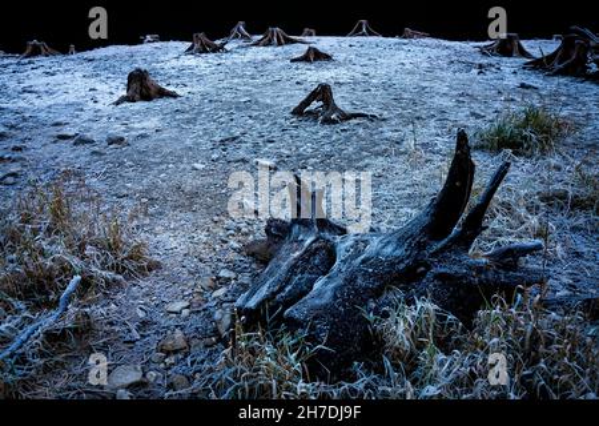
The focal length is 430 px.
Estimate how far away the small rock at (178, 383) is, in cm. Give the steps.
Endpoints: (169, 381), (189, 381)
Real size: about 8.3 cm
Size in the image = 189 - 169 = 20 px
Distance from the camera = focal length * real size / size in the image = 430 * 8.3 / 20 = 178.5 cm
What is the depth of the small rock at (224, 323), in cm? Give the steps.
Endpoints: (223, 308), (223, 336)
Real size: about 14.2 cm
Size in the image = 336 - 308 = 28 px
Distance from the camera = focal length * real size / size in the image = 430 * 14.2 / 28 = 218.1 cm
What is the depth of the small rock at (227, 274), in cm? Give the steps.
Endpoints: (217, 275), (236, 277)
Real size: about 11.3 cm
Size in the image = sqrt((236 - 217)^2 + (277 - 275)^2) = 19 px
Distance from the camera = focal length * real size / size in the image = 430 * 11.3 / 19 = 255.7 cm
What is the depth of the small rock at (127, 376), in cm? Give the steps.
Endpoints: (107, 378), (143, 374)
Real size: about 14.9 cm
Size in the image = sqrt((143 - 107)^2 + (378 - 374)^2) = 36 px
Distance from the camera = focal length * real size / size in the image = 430 * 14.9 / 36 = 178.0 cm
